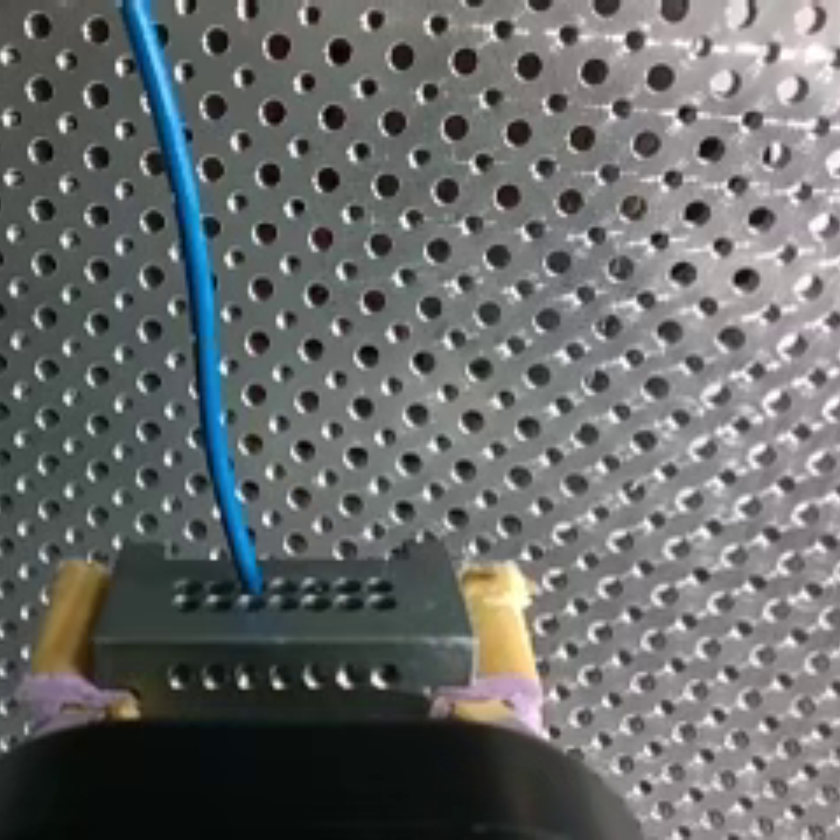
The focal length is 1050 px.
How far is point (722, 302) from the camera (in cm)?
35.1
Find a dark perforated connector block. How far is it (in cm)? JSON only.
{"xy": [334, 645], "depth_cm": 11.4}
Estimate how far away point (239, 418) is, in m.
0.395
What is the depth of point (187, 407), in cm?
39.6
